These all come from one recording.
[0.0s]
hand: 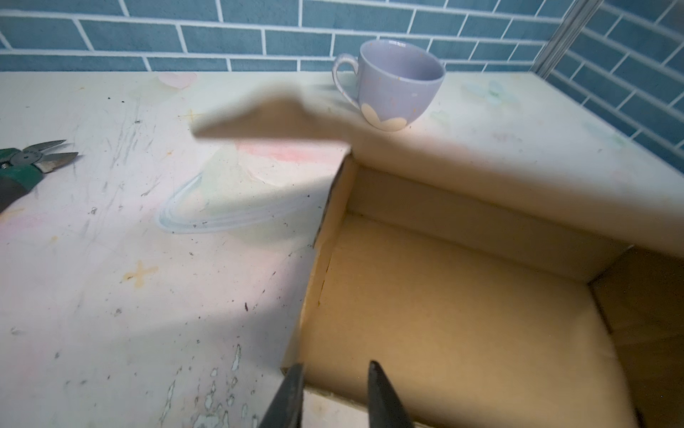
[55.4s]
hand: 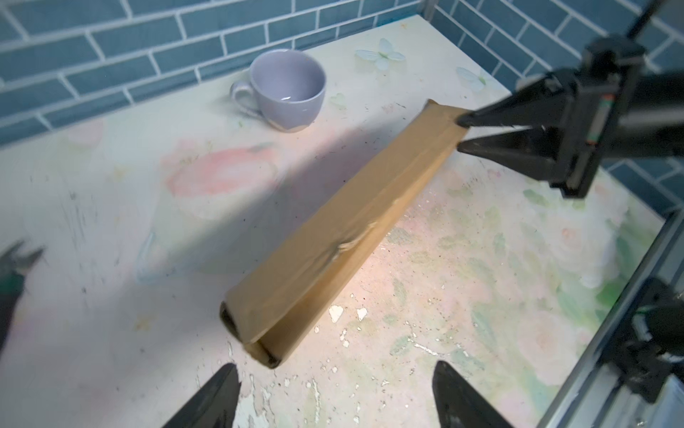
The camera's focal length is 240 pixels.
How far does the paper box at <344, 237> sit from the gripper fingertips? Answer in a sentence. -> The distance separating the paper box at <344, 237> from the fingertips is 0.081 m.
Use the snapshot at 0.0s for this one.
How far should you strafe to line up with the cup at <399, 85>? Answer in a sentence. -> In the left-right direction, the cup at <399, 85> is displaced from the claw by 0.080 m to the right.
